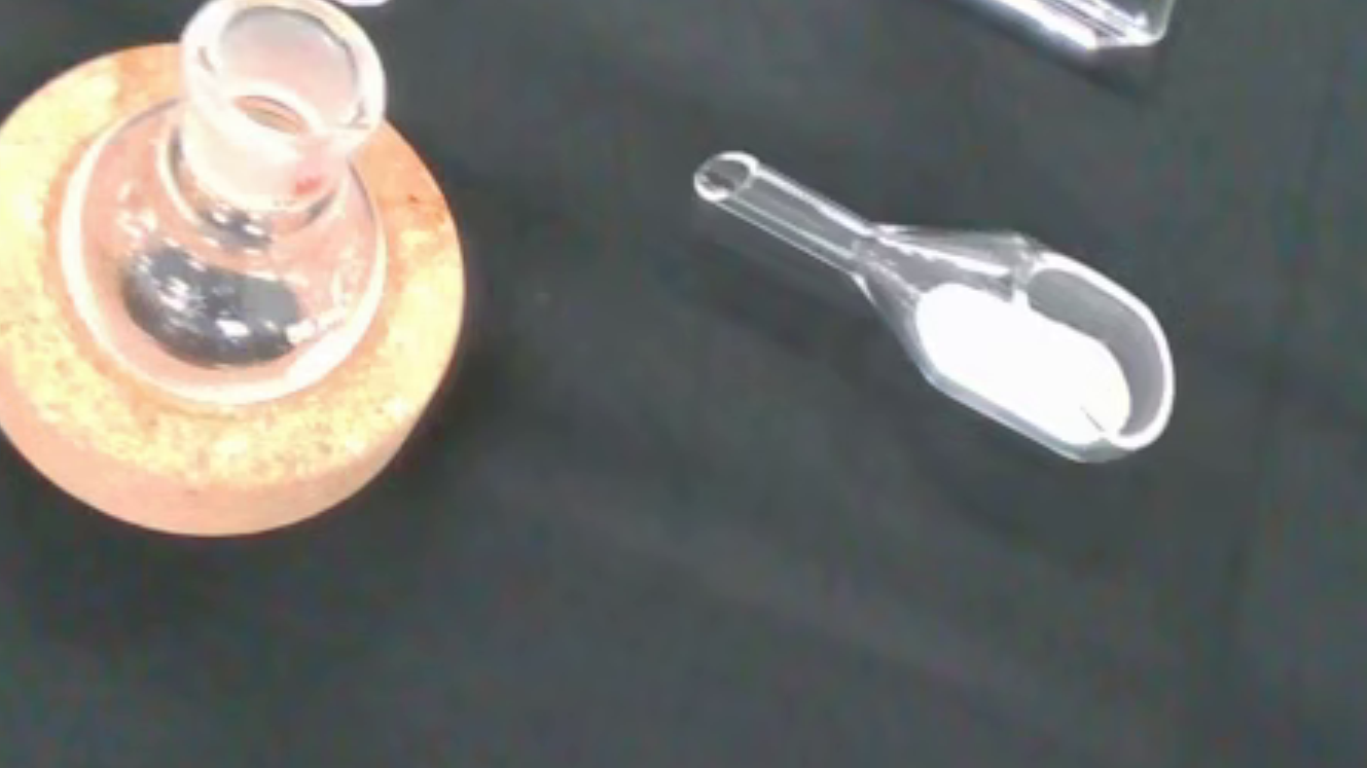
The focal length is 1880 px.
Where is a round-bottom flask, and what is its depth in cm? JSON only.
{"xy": [223, 242], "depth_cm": 28.6}
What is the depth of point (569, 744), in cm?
33.8
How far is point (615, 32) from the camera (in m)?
0.38
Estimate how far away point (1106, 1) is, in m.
0.43
